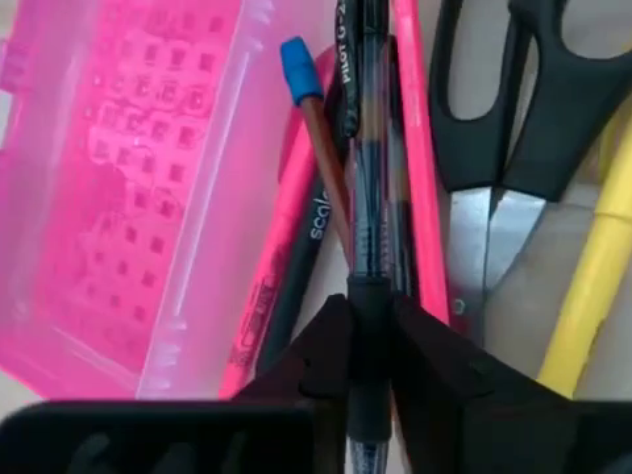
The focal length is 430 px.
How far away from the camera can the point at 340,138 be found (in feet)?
0.43

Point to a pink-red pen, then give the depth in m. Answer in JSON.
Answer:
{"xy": [415, 146], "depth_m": 0.116}

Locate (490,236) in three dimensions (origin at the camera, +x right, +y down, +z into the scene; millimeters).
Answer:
(47, 0, 113)

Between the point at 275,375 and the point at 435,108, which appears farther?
the point at 435,108

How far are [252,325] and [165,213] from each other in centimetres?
7.3

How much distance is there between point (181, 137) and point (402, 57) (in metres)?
0.11

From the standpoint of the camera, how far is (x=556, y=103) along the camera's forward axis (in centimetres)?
9.9

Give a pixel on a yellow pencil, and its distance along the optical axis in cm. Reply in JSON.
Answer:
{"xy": [620, 212], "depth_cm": 9.4}

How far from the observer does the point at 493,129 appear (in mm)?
109

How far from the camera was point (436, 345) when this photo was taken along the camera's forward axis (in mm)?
75

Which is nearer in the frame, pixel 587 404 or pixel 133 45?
pixel 587 404

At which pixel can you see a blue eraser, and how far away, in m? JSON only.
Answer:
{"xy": [300, 71], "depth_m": 0.133}

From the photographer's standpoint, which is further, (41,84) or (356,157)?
(41,84)

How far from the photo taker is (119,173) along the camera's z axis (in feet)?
0.69

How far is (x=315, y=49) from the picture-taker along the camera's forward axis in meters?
0.15

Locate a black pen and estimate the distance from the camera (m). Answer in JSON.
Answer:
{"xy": [366, 198], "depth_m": 0.096}

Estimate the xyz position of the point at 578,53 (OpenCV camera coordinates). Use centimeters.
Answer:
(6.7, -4.7, 10.6)

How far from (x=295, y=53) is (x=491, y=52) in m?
0.06

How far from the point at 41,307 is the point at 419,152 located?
0.22 meters

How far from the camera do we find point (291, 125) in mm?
149

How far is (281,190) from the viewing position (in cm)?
15.1
